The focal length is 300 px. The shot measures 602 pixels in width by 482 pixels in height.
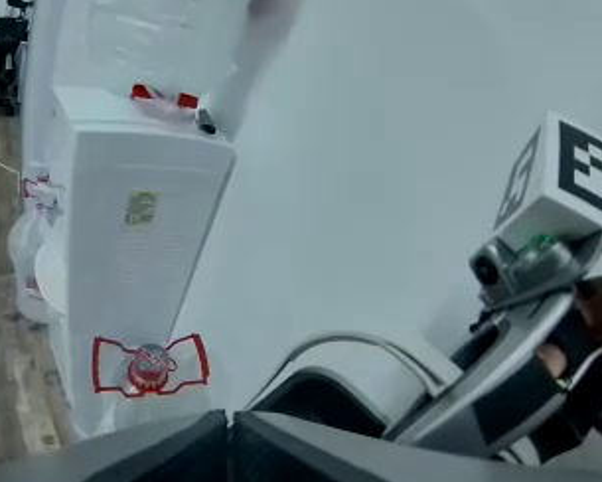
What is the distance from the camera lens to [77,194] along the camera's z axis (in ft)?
1.127

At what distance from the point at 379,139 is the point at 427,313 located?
0.223m

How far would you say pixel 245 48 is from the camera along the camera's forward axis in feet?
1.608

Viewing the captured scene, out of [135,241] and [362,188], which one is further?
[135,241]

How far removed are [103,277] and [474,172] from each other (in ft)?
1.897

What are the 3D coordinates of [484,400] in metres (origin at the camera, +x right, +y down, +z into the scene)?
(0.073, 0.058, 0.103)

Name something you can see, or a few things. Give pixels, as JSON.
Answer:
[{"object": "bin", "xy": [356, 378]}]

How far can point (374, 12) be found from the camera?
1.180 ft

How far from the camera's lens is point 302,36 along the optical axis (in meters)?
0.424

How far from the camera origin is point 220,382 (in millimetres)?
621

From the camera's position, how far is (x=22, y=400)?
564 millimetres

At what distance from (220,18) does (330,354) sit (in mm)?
543

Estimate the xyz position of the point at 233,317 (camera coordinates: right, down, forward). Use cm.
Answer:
(-13.1, 15.3, 57.5)

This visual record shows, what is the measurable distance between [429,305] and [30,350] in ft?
3.722

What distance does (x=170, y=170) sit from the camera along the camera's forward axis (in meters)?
0.442

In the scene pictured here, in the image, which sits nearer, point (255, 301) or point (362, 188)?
point (362, 188)

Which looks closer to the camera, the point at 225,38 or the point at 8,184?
the point at 225,38

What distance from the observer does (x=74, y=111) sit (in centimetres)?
32.9
